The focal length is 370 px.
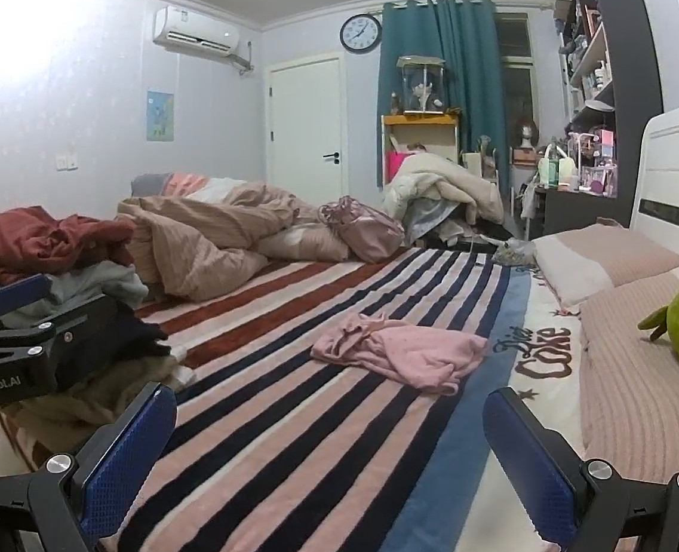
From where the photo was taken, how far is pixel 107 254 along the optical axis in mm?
457

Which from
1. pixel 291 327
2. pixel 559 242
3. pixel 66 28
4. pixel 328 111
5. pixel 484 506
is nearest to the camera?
pixel 484 506

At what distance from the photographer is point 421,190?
190.8 cm

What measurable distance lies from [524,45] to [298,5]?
2.20 m

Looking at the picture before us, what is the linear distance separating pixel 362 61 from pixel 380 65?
0.797 feet

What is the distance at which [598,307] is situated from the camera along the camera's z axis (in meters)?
0.63

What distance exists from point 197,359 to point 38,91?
92.55 inches

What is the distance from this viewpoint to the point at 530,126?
103.65 inches

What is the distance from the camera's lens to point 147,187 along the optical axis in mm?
1284

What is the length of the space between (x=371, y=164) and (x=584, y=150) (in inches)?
76.60

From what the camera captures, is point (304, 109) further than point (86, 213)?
Yes

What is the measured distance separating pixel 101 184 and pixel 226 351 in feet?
7.38

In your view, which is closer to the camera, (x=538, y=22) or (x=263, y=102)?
(x=538, y=22)

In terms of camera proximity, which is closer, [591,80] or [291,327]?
[291,327]

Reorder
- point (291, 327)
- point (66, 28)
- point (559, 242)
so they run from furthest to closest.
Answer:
point (66, 28), point (559, 242), point (291, 327)

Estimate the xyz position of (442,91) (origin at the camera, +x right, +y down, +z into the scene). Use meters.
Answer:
(0.861, -1.525, 2.686)

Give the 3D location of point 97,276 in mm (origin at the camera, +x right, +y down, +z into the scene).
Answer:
(-318, 0, 410)

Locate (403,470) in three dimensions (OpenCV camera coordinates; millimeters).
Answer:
(74, 217, 367)

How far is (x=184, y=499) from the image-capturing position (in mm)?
310

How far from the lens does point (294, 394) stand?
20.63 inches

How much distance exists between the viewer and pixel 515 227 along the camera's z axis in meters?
2.32

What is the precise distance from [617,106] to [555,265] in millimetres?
871

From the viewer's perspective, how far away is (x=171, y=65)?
8.251 ft
